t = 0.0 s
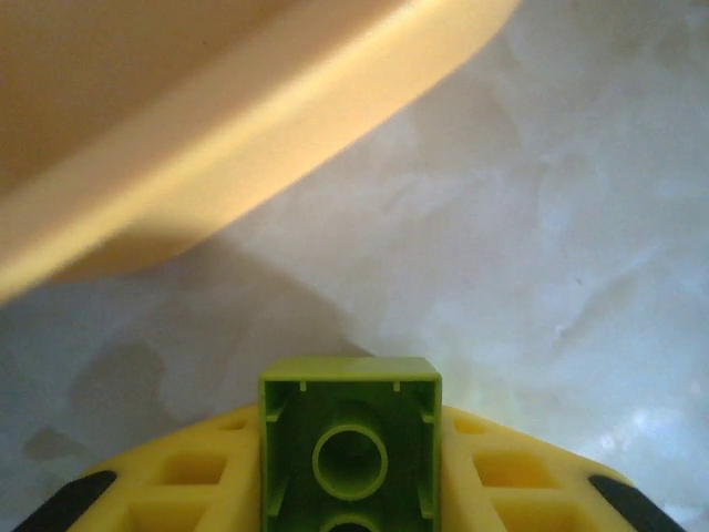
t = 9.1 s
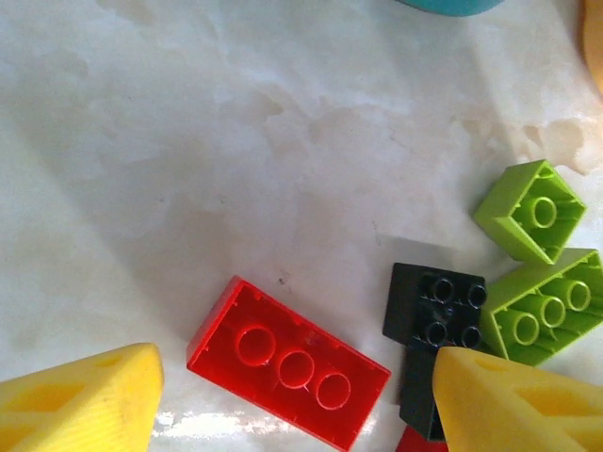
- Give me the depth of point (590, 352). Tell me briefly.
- Close to 7.5 inches.
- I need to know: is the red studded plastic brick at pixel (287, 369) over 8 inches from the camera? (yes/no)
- no
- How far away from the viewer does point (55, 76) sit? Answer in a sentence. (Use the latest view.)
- It's 4.8 inches away.
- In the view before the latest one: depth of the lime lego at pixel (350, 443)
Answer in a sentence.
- It's 3.4 inches away.
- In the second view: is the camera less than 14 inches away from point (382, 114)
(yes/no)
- yes
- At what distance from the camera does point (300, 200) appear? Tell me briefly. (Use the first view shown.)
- Around 3.9 inches.
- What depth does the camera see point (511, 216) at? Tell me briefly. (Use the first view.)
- Roughly 3.8 inches from the viewpoint.
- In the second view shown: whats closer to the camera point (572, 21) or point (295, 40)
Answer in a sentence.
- Point (295, 40) is closer.
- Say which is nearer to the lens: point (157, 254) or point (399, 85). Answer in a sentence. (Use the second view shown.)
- Point (157, 254) is closest.
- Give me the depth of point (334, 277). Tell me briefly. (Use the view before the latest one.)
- Close to 3.9 inches.
